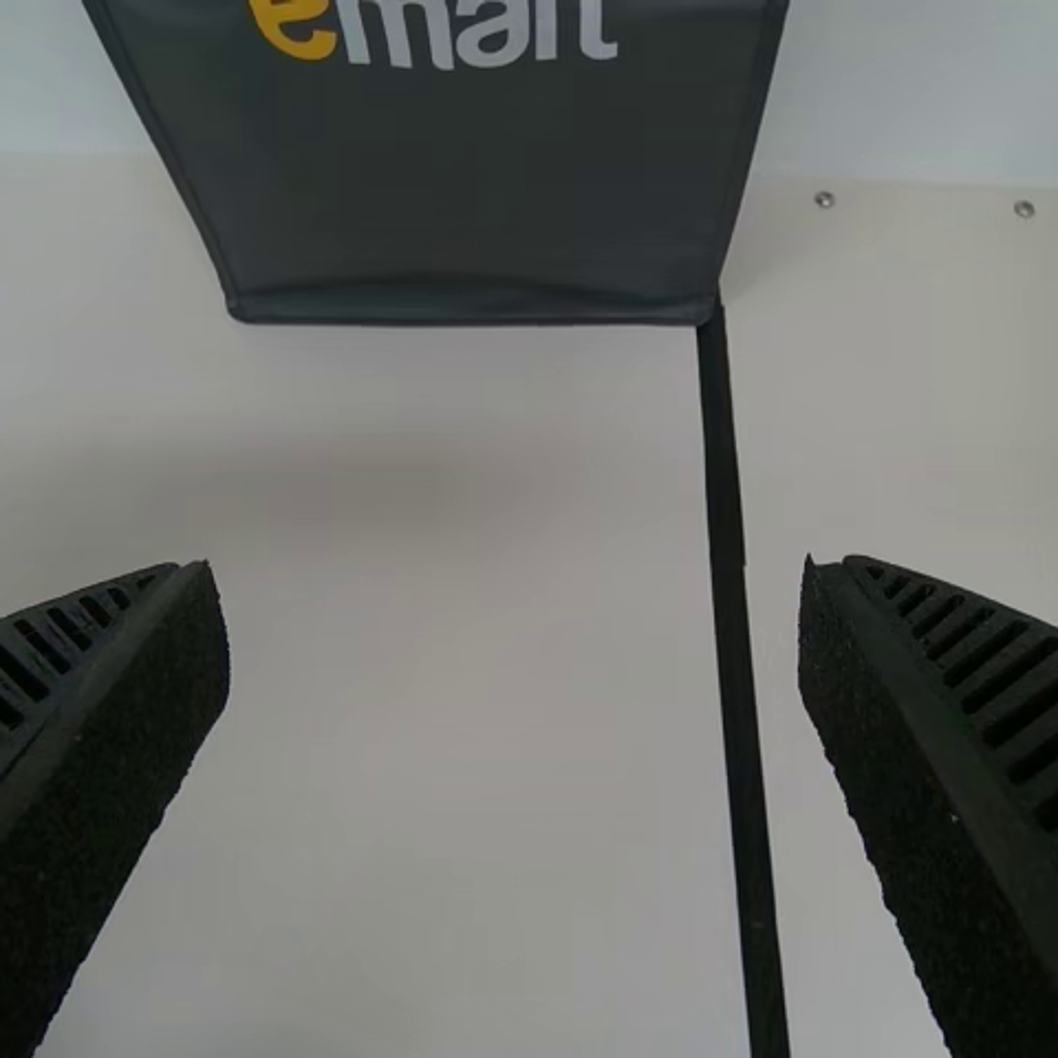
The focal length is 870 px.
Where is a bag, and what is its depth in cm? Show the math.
Position in the image: (380, 159)
Opposite edges: (166, 162), (748, 162)
Size in the image = 748 - 166 = 582 px
True size: about 28.9 cm
Depth = focal length * true size / size in the image = 870 * 28.9 / 582 = 43.2 cm
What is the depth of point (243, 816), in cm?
40.5
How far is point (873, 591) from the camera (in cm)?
10.4
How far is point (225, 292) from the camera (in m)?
0.513
